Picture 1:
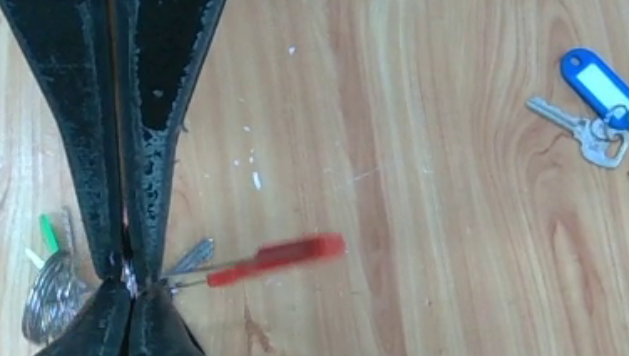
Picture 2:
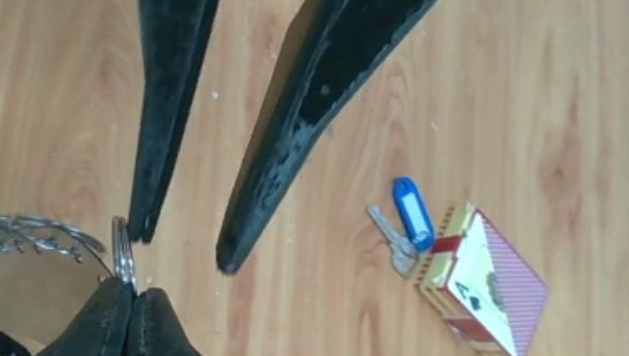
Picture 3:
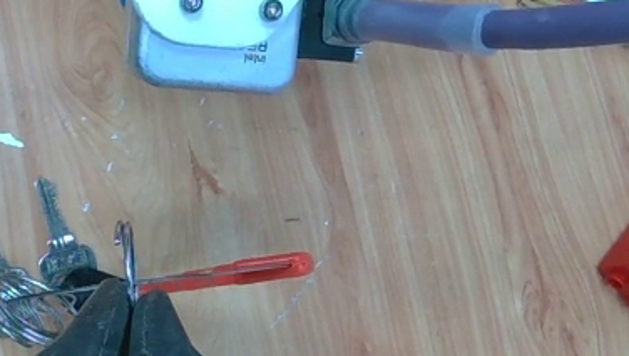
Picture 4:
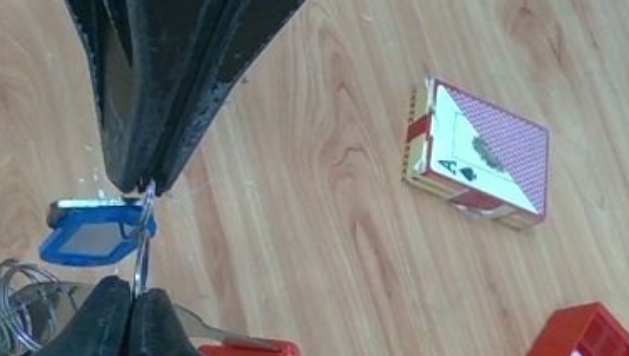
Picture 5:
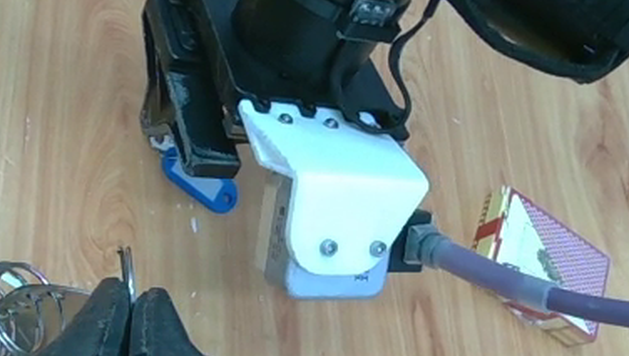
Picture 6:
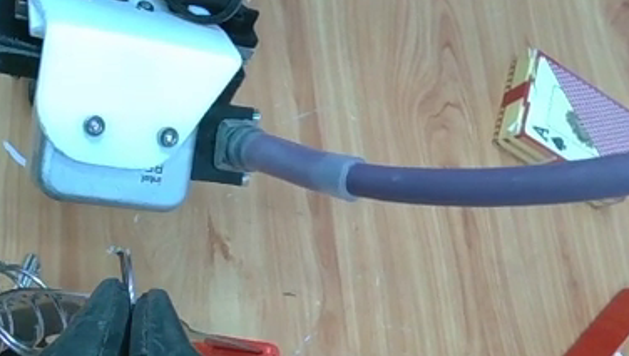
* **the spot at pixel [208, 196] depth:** 0.366 m
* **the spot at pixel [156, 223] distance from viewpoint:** 0.346 m
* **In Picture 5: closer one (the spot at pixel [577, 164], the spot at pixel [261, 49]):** The spot at pixel [261, 49]
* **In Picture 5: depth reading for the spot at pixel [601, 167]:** 0.589 m
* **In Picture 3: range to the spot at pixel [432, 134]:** 0.385 m
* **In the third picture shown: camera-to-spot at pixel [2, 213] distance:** 0.290 m
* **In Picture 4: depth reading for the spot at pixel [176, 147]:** 0.136 m
